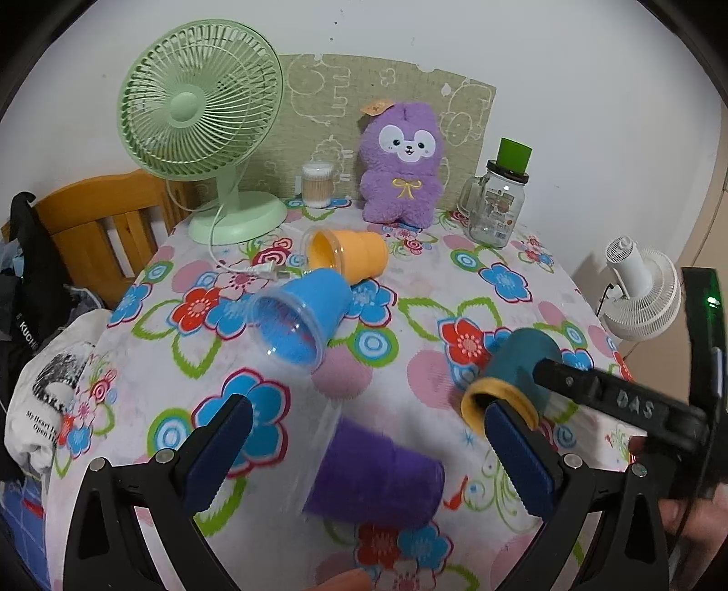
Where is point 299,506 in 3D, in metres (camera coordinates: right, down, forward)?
(-0.047, 0.132, 0.159)

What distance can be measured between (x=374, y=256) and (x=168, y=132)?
0.288 m

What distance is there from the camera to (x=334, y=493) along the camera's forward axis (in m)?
0.119

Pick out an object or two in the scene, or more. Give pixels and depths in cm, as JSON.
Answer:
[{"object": "desk fan", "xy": [200, 123], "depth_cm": 21.1}, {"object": "table", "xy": [150, 355], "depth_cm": 22.3}]

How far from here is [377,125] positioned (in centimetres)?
37.1

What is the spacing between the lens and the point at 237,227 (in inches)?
14.53

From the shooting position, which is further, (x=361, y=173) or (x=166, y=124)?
(x=361, y=173)

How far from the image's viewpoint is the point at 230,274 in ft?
1.058

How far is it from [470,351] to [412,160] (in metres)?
0.298

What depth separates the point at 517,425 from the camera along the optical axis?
0.086 meters

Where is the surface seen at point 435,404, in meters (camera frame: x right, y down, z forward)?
(0.060, 0.076, 0.228)

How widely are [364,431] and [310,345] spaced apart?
120 mm

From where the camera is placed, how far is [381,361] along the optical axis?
255 mm

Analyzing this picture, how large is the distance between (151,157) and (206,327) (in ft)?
0.755

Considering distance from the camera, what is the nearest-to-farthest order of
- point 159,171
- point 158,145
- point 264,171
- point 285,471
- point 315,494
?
1. point 315,494
2. point 285,471
3. point 158,145
4. point 159,171
5. point 264,171

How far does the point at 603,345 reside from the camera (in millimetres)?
303

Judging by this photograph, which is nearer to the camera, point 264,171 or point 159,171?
point 159,171

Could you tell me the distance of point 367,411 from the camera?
0.219 meters
